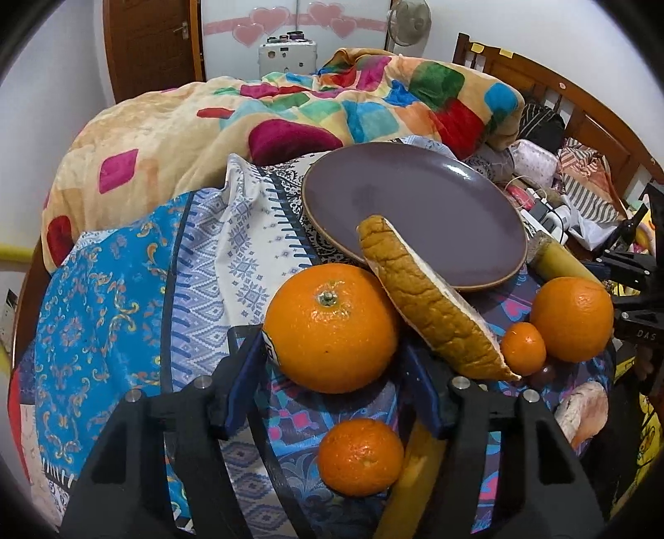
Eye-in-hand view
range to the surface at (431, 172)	23.8 cm.
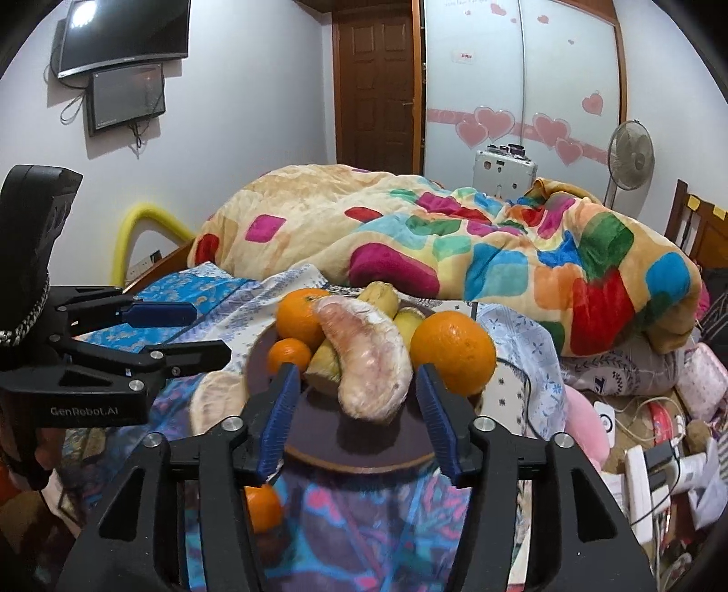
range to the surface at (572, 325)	37.1 cm.
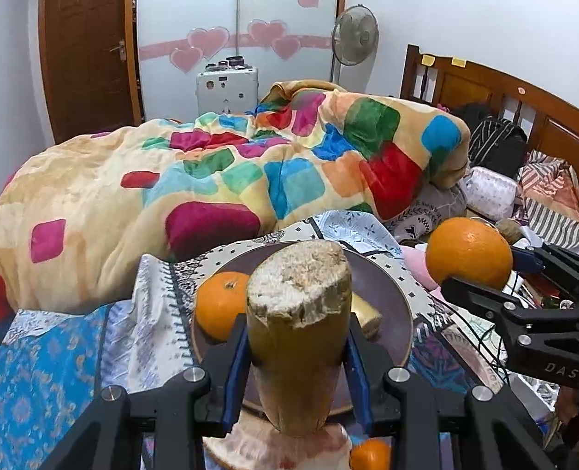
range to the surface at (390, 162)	59.5 cm.
